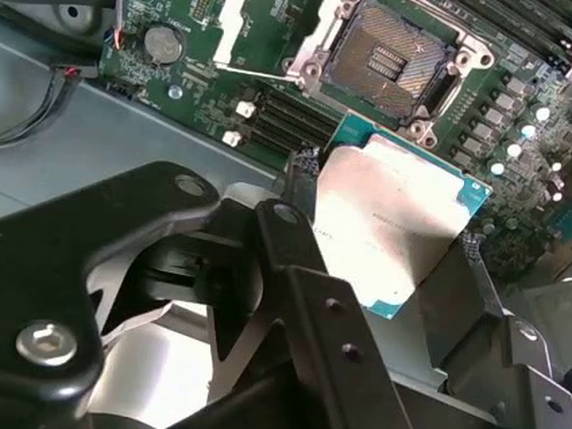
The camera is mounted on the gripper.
Q1. is the point at column 320, row 310 closer than 170 millimeters to the camera
A1. Yes

Q2. hey which is further back, the point at column 232, row 251 or the point at column 363, row 413
Tell me briefly.
A2. Farther: the point at column 232, row 251

Q3. Say how far the point at column 232, row 251 is from the point at column 29, row 118. Answer in mm. Tell me briefly.
A3. Around 203 millimeters.

Q4. Now determine: the point at column 315, row 344 or the point at column 490, row 273, which is farther from the camera? Answer in a sentence.
A4. The point at column 490, row 273, it's more distant.

